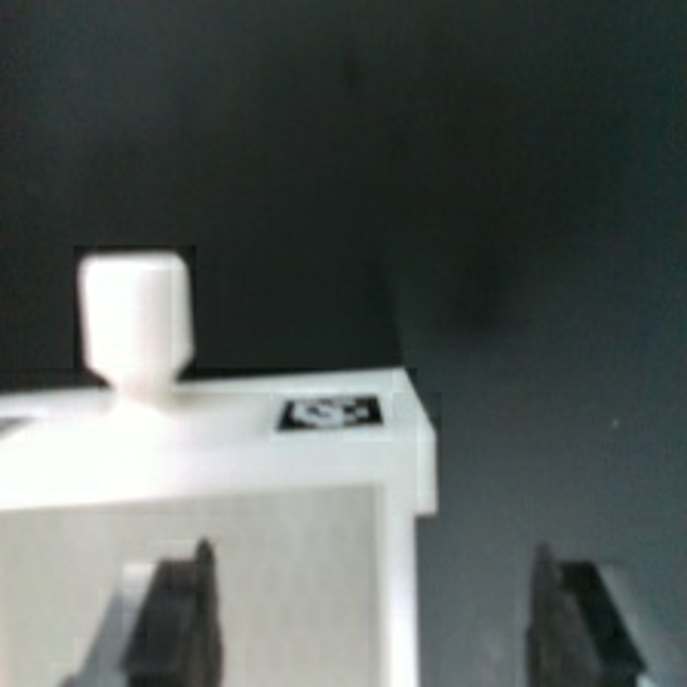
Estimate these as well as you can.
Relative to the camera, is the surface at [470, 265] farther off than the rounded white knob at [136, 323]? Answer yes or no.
yes
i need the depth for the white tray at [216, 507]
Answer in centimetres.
I'd say 12.5 centimetres.
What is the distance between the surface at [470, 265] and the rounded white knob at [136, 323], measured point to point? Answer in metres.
Close to 0.077 metres.
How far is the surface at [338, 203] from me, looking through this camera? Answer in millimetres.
Approximately 119 millimetres.
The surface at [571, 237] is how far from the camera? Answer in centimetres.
That's 12.0 centimetres.
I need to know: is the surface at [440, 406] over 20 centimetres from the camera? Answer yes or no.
no
